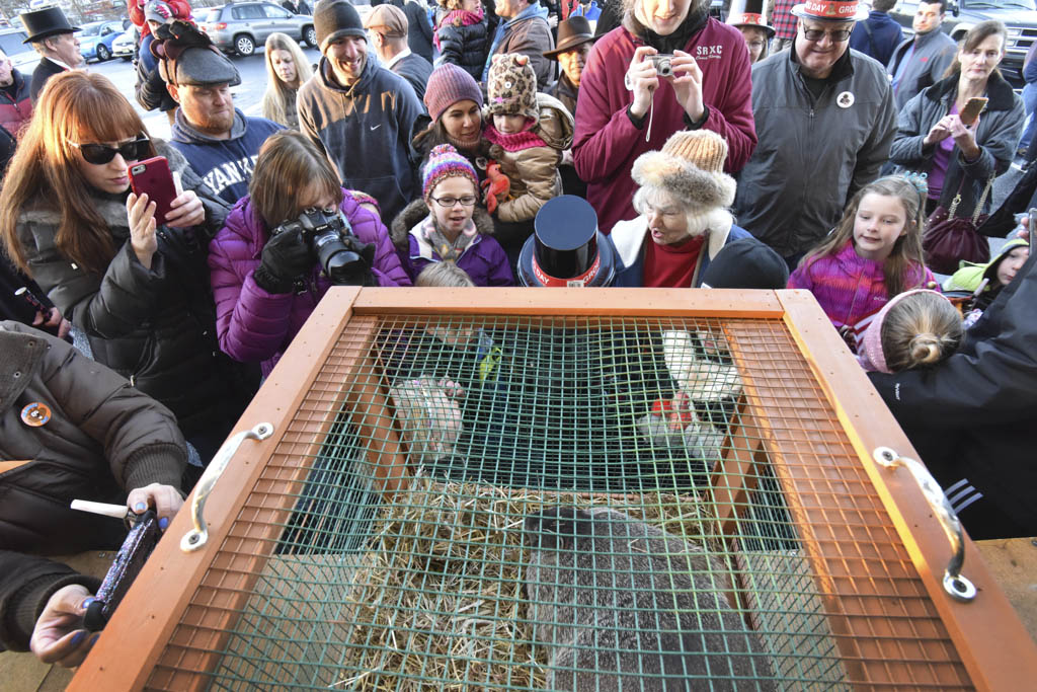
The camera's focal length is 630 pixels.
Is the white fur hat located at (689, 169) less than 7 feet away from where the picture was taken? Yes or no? yes
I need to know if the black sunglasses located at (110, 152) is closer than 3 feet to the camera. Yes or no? no
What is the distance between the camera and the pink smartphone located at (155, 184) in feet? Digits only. 4.6
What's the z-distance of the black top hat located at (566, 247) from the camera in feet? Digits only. 4.2
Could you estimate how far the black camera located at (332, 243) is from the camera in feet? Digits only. 4.4
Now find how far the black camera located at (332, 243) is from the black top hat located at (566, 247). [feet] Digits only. 1.6
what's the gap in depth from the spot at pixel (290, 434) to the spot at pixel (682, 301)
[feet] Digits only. 0.5
